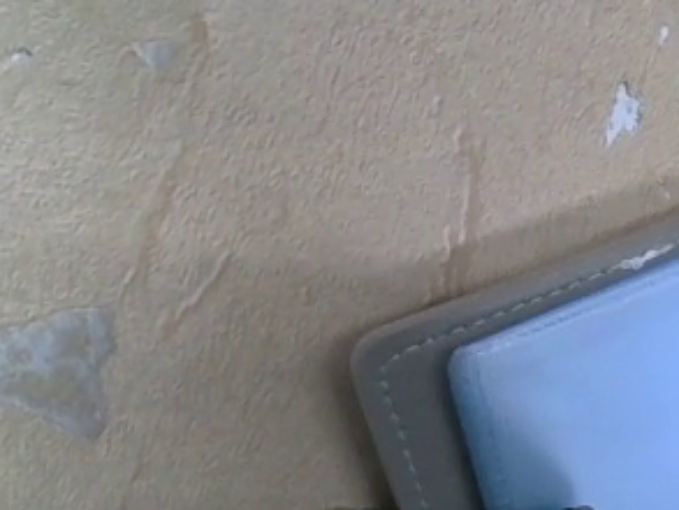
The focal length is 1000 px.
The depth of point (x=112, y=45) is 12.7 centimeters.
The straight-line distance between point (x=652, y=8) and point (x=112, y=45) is 7.2 centimeters.
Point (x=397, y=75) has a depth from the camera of 13.5 centimeters.
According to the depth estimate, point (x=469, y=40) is 13.6 centimeters from the camera.
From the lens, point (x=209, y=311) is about 13.7 centimeters away.
